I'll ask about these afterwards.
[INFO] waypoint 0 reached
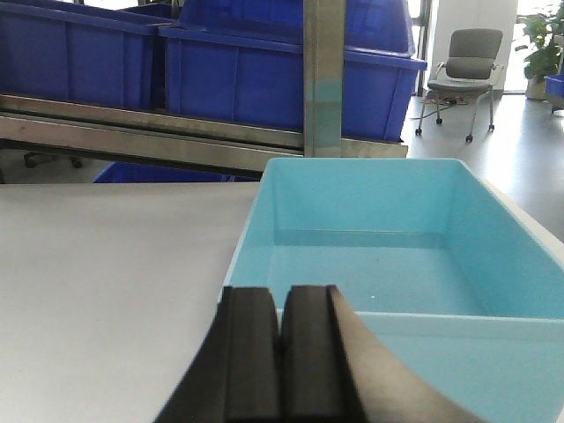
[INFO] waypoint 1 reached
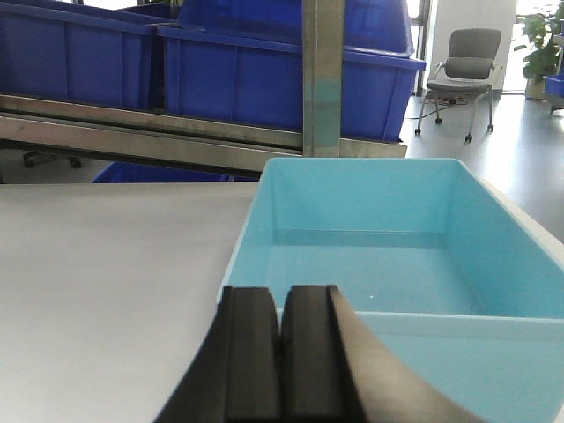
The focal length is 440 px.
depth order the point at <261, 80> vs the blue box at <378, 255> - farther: the point at <261, 80>
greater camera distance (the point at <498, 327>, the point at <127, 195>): the point at <127, 195>
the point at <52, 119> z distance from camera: 79 centimeters
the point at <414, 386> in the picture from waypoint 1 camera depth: 7 centimeters
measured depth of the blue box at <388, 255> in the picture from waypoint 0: 53 centimeters
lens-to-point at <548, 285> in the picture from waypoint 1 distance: 33 centimeters
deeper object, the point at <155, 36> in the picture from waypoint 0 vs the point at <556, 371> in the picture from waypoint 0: the point at <155, 36> in the picture from waypoint 0
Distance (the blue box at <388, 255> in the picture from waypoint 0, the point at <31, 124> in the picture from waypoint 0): 64 centimeters
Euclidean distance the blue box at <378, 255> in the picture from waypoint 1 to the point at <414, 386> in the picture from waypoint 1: 47 centimeters
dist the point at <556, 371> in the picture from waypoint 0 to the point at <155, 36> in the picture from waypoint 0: 75 centimeters
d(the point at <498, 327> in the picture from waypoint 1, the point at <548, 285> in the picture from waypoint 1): 10 centimeters
